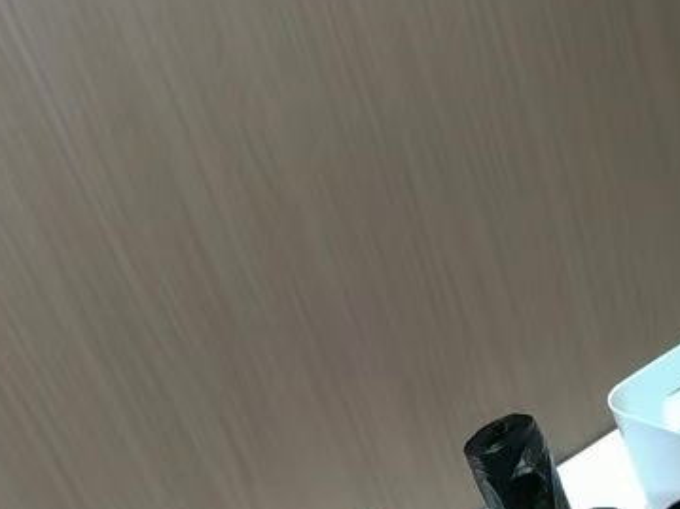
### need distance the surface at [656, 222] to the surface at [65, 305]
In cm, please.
49.7cm.

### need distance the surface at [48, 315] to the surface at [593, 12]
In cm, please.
48.2cm.

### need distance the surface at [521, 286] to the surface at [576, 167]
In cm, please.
11.3cm.

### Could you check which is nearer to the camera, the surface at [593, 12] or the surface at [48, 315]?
The surface at [48, 315].

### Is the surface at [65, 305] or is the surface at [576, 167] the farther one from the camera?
The surface at [576, 167].

